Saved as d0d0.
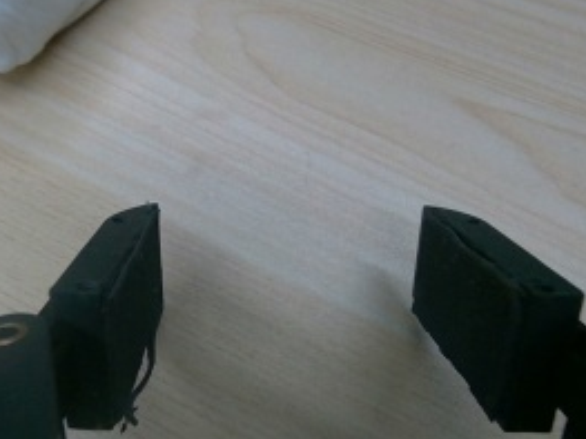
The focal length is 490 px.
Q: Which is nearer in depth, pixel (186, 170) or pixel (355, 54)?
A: Looking at pixel (186, 170) and pixel (355, 54), what sits nearer the lens is pixel (186, 170).
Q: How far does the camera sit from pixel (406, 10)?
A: Pixel (406, 10) lies at roughly 152 mm from the camera.
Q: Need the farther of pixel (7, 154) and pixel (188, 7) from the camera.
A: Of pixel (7, 154) and pixel (188, 7), the more remote from the camera is pixel (188, 7).
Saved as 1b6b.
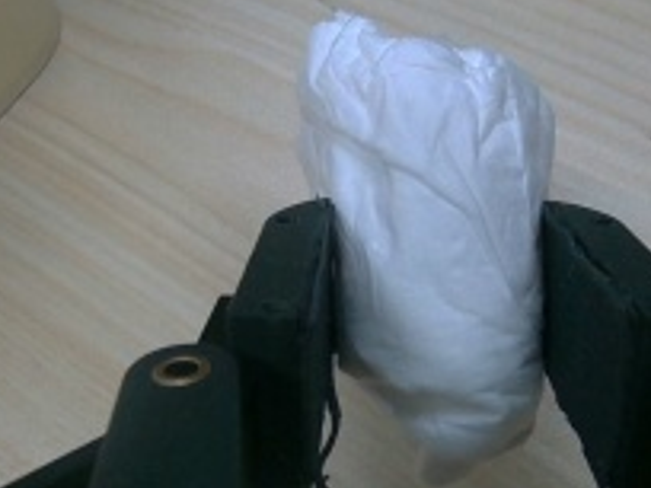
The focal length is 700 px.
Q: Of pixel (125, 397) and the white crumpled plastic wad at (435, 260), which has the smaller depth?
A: From the camera's viewpoint, the closer of pixel (125, 397) and the white crumpled plastic wad at (435, 260) is pixel (125, 397).
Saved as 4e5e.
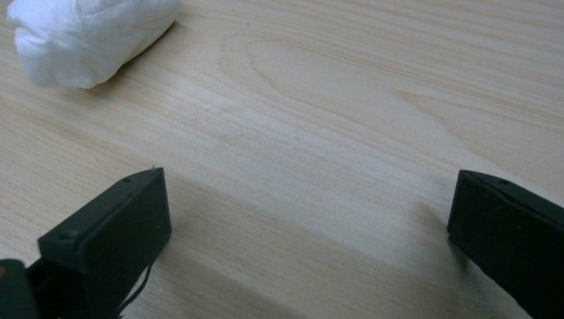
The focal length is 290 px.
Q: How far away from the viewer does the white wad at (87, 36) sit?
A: The camera is separated from the white wad at (87, 36) by 101 mm.
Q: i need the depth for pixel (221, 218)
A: The estimated depth of pixel (221, 218) from the camera is 97 mm.
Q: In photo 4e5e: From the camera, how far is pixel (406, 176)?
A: In camera coordinates, pixel (406, 176) has a depth of 104 mm.
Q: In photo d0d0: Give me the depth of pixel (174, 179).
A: The image puts pixel (174, 179) at a depth of 120 mm.
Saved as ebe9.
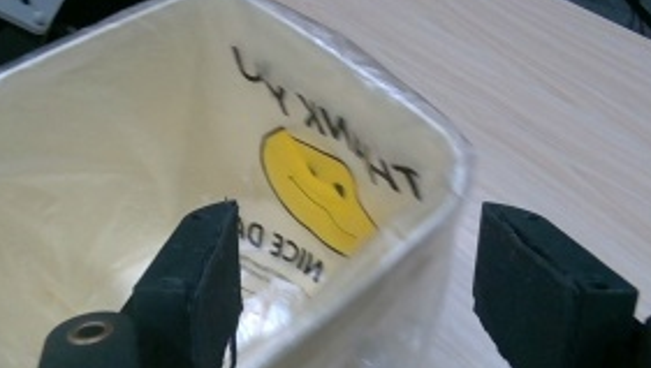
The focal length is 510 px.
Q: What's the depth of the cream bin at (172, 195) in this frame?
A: The z-distance from the camera to the cream bin at (172, 195) is 283 mm.
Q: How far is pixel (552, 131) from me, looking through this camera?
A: The z-distance from the camera to pixel (552, 131) is 364 mm.
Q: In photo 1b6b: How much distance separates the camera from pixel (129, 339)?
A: Pixel (129, 339) lies at roughly 159 mm from the camera.
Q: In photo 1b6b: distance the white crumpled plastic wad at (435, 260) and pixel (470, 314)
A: The vector from the white crumpled plastic wad at (435, 260) to pixel (470, 314) has a length of 9 mm.
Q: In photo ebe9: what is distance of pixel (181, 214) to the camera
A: The depth of pixel (181, 214) is 294 mm.
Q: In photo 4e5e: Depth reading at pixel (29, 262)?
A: In camera coordinates, pixel (29, 262) has a depth of 89 mm.
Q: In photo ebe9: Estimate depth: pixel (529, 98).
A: The image puts pixel (529, 98) at a depth of 387 mm.
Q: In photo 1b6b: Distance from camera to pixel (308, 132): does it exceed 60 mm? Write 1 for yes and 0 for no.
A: 1
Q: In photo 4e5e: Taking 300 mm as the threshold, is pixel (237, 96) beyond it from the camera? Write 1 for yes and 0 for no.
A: 0
